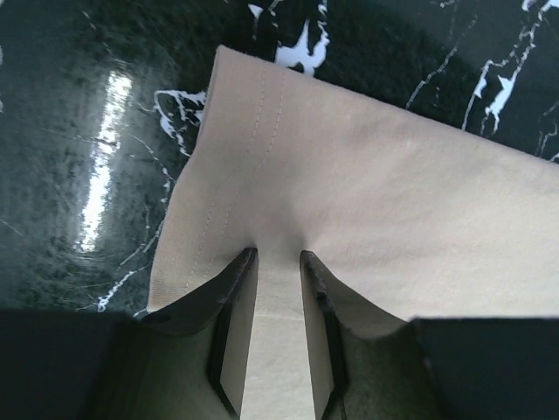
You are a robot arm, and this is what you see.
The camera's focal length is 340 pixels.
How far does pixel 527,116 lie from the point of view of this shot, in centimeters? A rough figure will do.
I'd estimate 15 cm.
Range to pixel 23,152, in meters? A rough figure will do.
Close to 0.12 m.
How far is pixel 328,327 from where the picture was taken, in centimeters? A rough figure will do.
Roughly 7 cm.
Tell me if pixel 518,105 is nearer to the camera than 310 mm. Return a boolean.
true
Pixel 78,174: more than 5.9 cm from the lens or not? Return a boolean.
true
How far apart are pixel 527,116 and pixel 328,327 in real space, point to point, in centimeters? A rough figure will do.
Around 15 cm, point to point.
